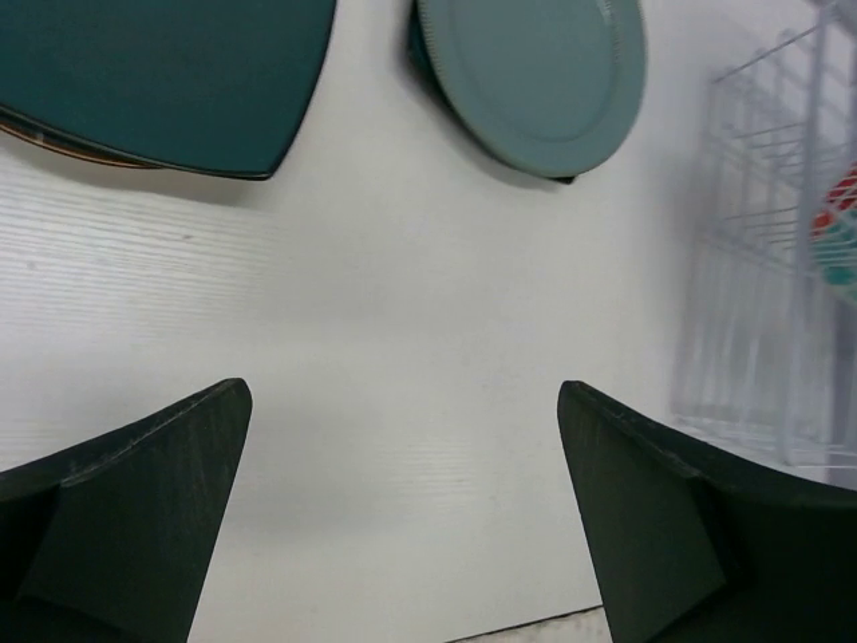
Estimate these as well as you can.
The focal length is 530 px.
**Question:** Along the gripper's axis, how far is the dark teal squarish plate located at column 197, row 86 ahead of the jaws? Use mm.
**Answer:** 170 millimetres

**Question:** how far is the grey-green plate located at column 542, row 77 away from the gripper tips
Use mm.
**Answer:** 340 millimetres

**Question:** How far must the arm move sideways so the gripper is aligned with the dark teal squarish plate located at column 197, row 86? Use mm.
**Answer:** 105 millimetres left

